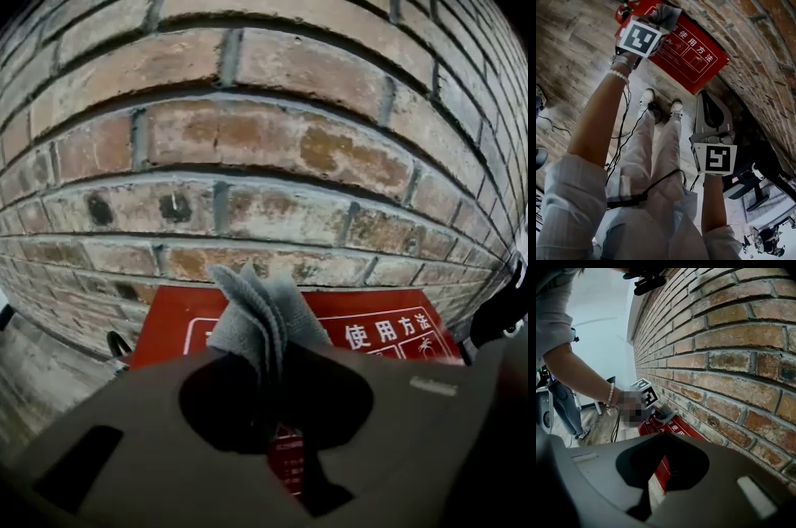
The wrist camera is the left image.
How far does the camera sit from the folded grey ribbed cloth seen at 259,309?

roughly 8.3cm

Give me the range from the camera to the spot at 323,169.

roughly 10.6cm

How far back from the lens is the brown brick wall seen at 270,135?

roughly 9.0cm

